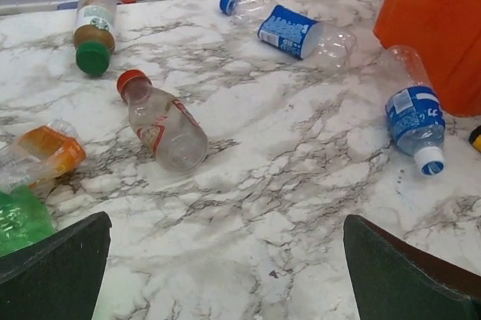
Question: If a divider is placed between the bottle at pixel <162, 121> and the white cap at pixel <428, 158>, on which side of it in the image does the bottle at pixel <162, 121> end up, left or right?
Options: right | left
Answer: left

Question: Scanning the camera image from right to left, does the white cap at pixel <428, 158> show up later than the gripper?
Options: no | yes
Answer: no

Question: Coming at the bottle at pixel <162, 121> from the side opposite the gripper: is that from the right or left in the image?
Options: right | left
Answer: left

